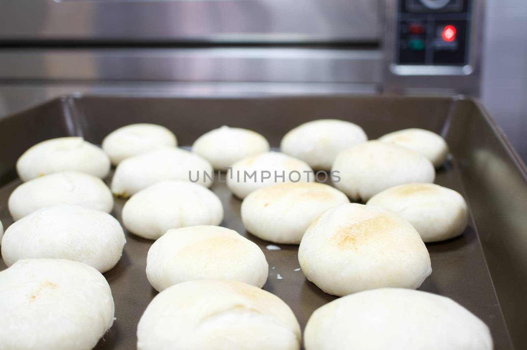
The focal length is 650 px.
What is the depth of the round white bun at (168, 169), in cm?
47.7
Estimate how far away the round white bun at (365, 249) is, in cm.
33.2
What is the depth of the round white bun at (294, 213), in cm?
40.1
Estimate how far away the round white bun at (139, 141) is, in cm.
53.3
